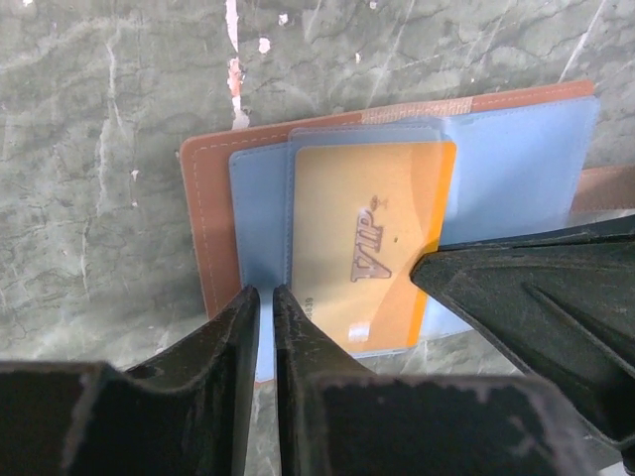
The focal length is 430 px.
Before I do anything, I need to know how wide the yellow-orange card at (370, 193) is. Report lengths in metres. 0.053
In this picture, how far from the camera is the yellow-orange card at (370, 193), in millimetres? 142
